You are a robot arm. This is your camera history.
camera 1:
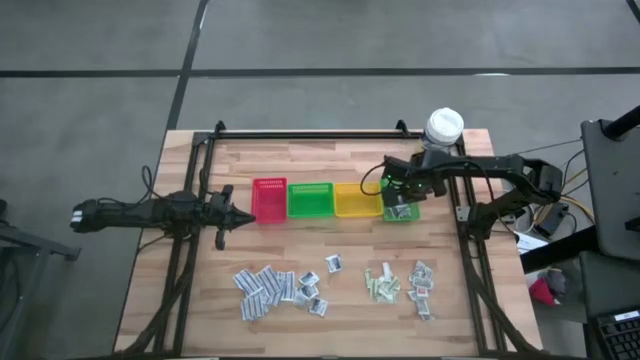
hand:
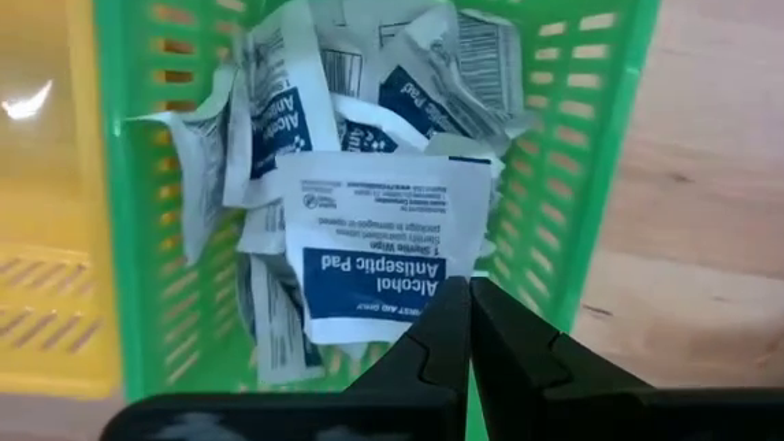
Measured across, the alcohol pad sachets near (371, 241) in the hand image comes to 5.0 centimeters.
